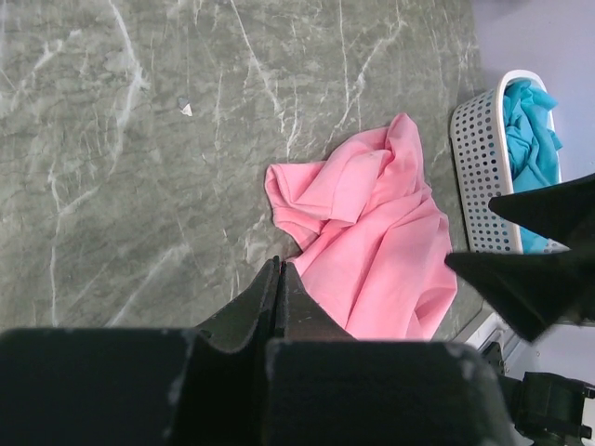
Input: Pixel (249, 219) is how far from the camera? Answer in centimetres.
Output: 32.5 cm
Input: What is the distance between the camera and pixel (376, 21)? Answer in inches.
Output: 18.2 in
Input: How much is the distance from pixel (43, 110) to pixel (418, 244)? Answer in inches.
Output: 13.1 in
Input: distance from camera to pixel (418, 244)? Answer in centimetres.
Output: 36.9 cm
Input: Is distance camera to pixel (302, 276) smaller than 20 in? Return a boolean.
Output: True
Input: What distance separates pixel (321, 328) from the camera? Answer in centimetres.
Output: 8.1 cm
